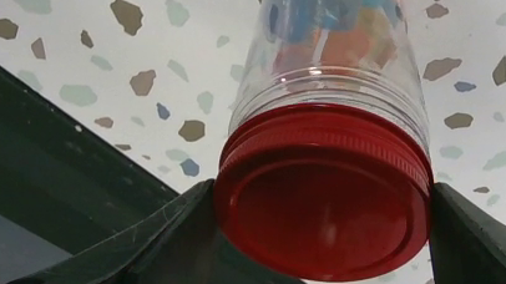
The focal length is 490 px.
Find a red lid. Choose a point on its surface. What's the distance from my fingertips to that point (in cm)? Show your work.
Where the fingertips would meet: pixel (323, 191), depth ≈ 14.9 cm
Red lid: pixel (324, 186), depth ≈ 14.5 cm
Ahead = object depth - fingertip depth = 14.5 - 14.9 = -0.4 cm
Right of the fingertips ≈ 0.1 cm
Down from the fingertips ≈ -0.2 cm
Straight-line distance = √(ahead² + right² + down²) = √((-0.4)² + 0.1² + (-0.2)²) = 0.5 cm
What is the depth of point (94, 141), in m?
0.298
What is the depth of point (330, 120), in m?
0.125
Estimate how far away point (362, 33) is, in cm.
15.8
